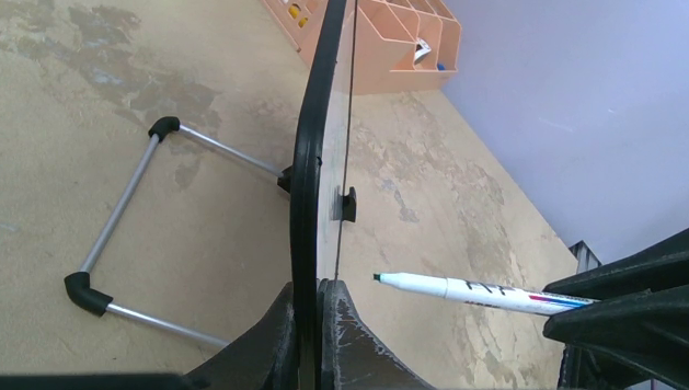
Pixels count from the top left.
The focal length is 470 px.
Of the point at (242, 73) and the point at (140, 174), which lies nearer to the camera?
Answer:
The point at (140, 174)
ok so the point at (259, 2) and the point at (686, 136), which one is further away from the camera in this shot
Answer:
The point at (686, 136)
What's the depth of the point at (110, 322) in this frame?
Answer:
Approximately 23.7 cm
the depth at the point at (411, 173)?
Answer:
Approximately 55.1 cm
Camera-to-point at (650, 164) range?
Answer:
Approximately 71.7 cm
